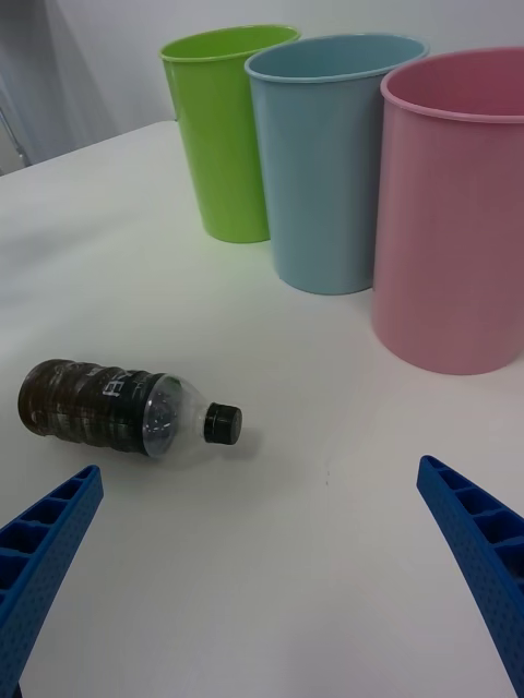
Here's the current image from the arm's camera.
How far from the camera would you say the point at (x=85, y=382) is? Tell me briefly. Its depth is about 13.6 inches.
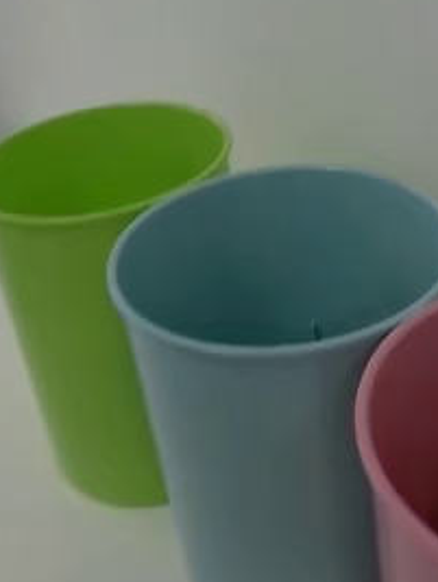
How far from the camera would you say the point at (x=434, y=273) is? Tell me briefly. Its depth is about 16.4 inches.
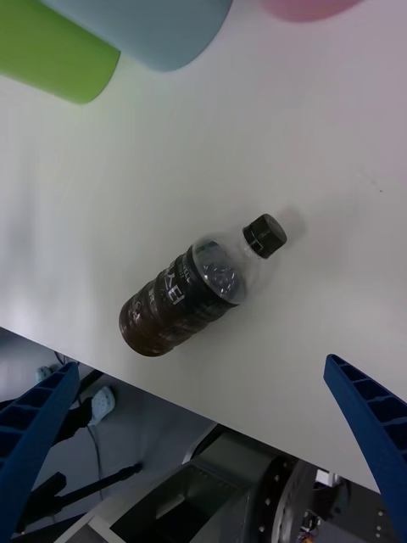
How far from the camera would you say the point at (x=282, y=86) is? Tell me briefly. Its depth is about 11.8 inches.
